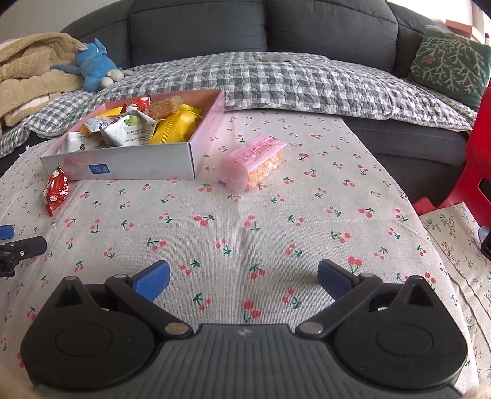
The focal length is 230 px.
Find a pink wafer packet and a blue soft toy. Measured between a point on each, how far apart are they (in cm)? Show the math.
Pink wafer packet: pixel (248, 165), depth ≈ 20.7 cm
Blue soft toy: pixel (96, 67), depth ≈ 55.5 cm
Offset in the image plane ≈ 68.7 cm
Depth offset = 55.5 − 20.7 = 34.8 cm
Total distance = √(offset in the image plane² + depth offset²) = √(68.7² + 34.8²) = 77.0 cm
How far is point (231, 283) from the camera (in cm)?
14.9
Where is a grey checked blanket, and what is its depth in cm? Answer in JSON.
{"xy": [311, 83], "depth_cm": 36.4}
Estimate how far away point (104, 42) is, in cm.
65.9
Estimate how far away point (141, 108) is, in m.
0.261
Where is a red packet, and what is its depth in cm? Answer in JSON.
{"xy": [57, 189], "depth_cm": 20.9}
